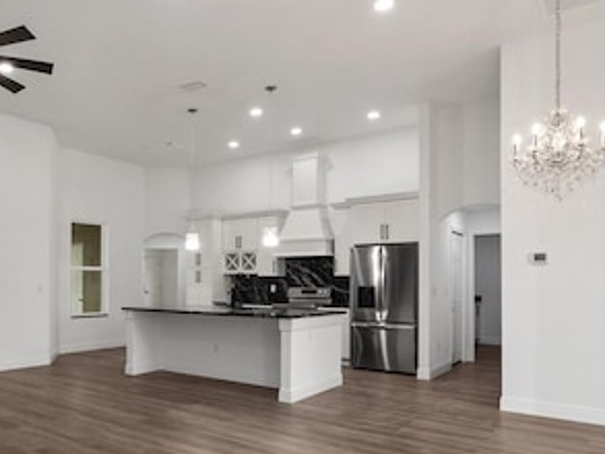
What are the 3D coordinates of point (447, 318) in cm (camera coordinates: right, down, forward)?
(196, 139, 833)

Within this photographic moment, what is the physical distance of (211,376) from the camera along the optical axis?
21.0 ft

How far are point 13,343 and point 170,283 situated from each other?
361 cm

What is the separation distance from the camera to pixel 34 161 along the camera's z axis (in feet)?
22.8

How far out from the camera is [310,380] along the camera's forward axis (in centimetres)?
585

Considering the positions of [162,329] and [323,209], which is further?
[323,209]

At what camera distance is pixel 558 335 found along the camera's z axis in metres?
5.48

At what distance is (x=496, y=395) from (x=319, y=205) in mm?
3816

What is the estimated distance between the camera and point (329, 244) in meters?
8.80

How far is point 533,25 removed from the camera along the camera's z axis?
18.2 feet

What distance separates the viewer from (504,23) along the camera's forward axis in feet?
17.9

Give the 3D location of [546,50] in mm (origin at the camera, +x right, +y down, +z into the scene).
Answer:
(2087, -1565, 5771)

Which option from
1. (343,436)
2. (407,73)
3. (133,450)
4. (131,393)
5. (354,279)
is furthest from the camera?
(354,279)

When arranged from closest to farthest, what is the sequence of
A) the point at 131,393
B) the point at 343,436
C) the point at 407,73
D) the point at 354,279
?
the point at 343,436 < the point at 131,393 < the point at 407,73 < the point at 354,279

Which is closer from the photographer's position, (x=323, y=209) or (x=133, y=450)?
(x=133, y=450)

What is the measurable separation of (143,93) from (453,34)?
130 inches

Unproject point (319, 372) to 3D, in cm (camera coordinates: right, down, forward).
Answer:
(13, 167, 607)

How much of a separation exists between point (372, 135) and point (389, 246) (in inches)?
75.9

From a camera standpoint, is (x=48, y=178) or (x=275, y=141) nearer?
(x=48, y=178)

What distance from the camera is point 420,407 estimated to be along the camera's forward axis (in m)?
5.54

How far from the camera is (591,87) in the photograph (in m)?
5.61

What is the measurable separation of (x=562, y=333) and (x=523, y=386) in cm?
61

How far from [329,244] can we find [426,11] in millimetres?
4363
